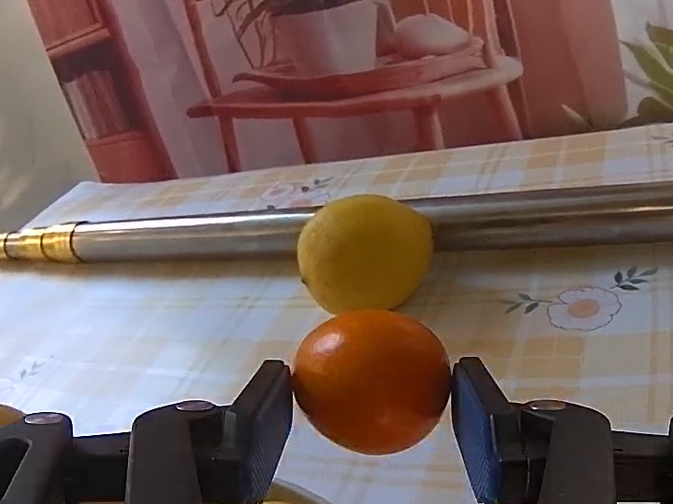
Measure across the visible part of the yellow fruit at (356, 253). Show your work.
Physical size ≈ 6.0 cm
Endpoints: (297, 258), (432, 247)
Size in pixels = sqrt((432 - 297)^2 + (258 - 247)^2) = 135 px
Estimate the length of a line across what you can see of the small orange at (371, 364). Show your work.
Physical size ≈ 3.0 cm
Endpoints: (371, 310), (371, 453)
Size in pixels = 453 - 310 = 143 px
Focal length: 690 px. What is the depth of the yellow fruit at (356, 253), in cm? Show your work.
Depth = focal length * physical size / size in pixels = 690 * 6.0 / 135 = 30.7 cm
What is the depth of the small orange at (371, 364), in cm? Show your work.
Depth = focal length * physical size / size in pixels = 690 * 3.0 / 143 = 14.5 cm
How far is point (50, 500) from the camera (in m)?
0.07
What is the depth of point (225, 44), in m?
0.86
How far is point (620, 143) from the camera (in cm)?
40.8
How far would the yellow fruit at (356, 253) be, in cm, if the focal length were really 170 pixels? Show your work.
Depth = focal length * physical size / size in pixels = 170 * 6.0 / 135 = 7.6 cm
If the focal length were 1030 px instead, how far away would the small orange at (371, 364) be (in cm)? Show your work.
Depth = focal length * physical size / size in pixels = 1030 * 3.0 / 143 = 21.6 cm
